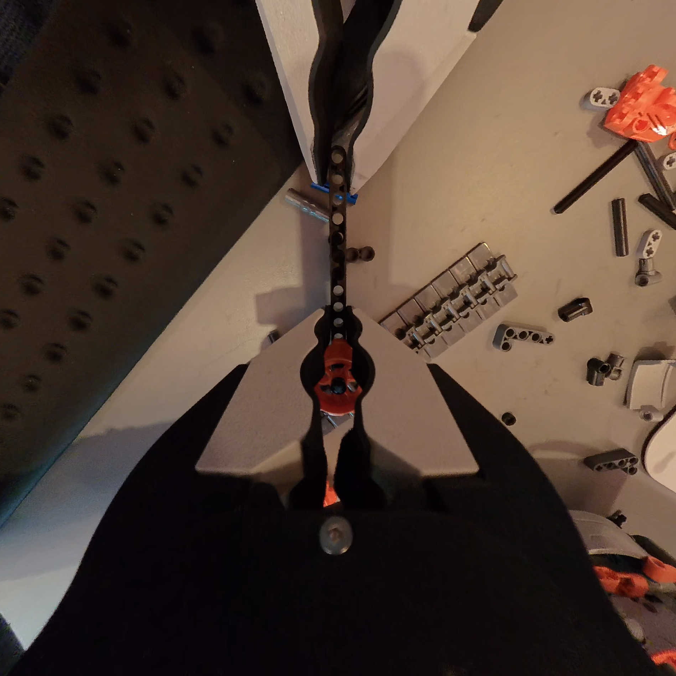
Of point column 90, row 518 and point column 505, row 0, the one sitting further away is point column 90, row 518.
For point column 480, row 10 versus point column 57, row 48, the deeper object is point column 57, row 48.
Comparing point column 608, row 444 with point column 72, row 334, the object at greater depth is point column 608, row 444.
From the lens, point column 670, row 250 is about 6 in away.
A straight line from point column 670, row 250 to point column 57, row 48 would be 12 in long.
The actual distance between point column 72, row 334 and point column 480, row 10 is close to 8 in.
